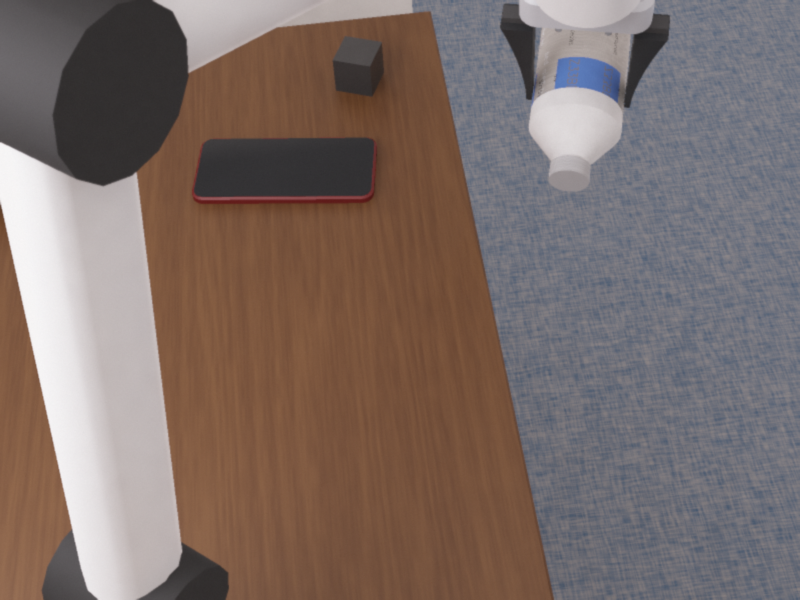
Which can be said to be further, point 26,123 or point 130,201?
point 130,201

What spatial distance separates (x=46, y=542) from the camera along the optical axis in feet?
2.611

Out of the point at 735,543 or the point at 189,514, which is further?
the point at 735,543

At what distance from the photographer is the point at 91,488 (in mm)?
513

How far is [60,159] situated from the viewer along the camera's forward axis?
0.372m

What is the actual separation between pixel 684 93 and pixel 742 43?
0.189m

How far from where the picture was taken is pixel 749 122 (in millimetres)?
2106

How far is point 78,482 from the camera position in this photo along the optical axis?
512mm

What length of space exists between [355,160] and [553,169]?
20.5cm

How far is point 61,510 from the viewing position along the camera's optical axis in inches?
31.93

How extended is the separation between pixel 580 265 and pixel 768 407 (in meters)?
0.376

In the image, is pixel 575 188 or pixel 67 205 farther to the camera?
pixel 575 188

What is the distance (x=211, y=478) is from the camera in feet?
2.696

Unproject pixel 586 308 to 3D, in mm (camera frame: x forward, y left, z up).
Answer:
(1855, -294, -13)

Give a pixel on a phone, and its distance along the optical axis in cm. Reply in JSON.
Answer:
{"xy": [285, 171], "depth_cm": 100.0}

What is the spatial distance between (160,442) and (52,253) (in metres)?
0.125

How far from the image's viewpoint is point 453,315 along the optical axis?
904 mm

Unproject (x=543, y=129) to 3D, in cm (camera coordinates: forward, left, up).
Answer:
(87.7, -10.7, 12.7)
